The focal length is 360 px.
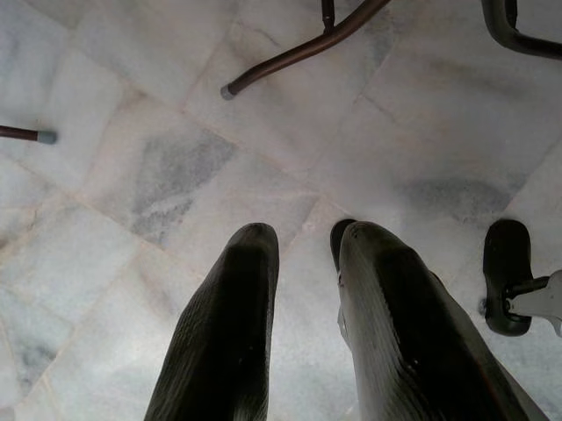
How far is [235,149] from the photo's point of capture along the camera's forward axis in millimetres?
679

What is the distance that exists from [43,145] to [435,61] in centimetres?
78.7

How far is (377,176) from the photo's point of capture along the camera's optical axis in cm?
64.8

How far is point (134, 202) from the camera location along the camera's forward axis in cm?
70.2

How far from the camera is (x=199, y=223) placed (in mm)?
686

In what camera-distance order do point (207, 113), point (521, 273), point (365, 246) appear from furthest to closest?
point (207, 113)
point (521, 273)
point (365, 246)

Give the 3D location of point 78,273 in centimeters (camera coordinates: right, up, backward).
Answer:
(-41.7, -12.8, -71.8)

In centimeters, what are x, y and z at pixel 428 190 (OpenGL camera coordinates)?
(25.9, 3.5, -63.7)

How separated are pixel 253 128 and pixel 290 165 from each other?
100 mm

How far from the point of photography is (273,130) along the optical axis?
0.671 m

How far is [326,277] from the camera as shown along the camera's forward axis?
0.657 meters

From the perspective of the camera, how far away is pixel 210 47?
687mm

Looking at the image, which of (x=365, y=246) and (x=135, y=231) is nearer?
(x=365, y=246)

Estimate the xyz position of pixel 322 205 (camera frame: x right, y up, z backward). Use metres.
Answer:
(0.071, 0.008, -0.659)

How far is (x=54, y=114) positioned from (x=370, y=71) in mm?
636

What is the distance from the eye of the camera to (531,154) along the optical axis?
2.031 feet

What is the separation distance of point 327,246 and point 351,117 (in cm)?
24.3

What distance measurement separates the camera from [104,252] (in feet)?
2.332

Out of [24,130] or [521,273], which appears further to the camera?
[24,130]

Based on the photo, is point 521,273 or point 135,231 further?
point 135,231

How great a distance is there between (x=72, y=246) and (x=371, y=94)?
0.659m

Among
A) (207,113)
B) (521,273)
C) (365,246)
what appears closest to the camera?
(365,246)

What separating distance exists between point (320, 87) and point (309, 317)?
1.400 ft
